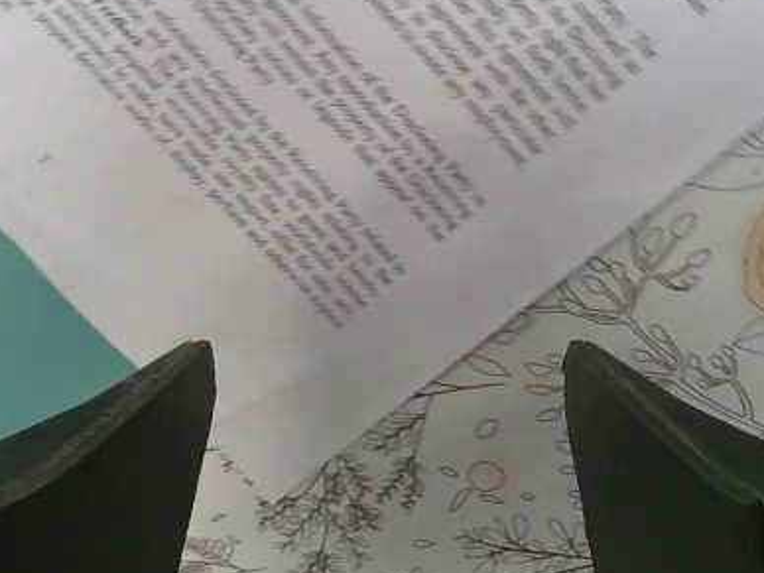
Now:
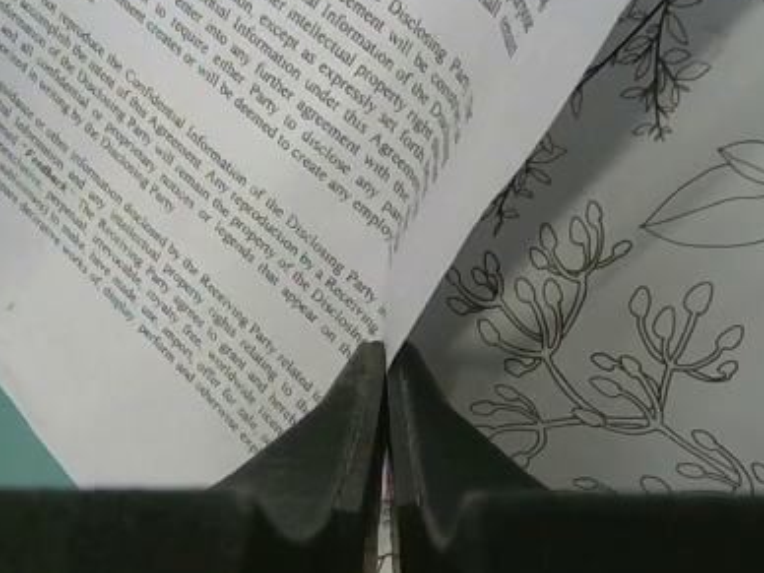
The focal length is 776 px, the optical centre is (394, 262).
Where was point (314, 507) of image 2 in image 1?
on the gripper
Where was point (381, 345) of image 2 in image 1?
moved
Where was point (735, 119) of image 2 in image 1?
[745, 94]
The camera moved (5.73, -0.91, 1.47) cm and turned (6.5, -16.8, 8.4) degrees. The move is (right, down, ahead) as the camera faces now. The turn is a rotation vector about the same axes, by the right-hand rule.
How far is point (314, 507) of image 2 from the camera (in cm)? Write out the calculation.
Same point in image 1: it moves with the camera, so can't triangulate
Estimated depth ≈ 7.3 cm
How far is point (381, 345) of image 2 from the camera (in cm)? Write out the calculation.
Same point in image 1: it moved, so can't triangulate
Estimated depth ≈ 14.0 cm
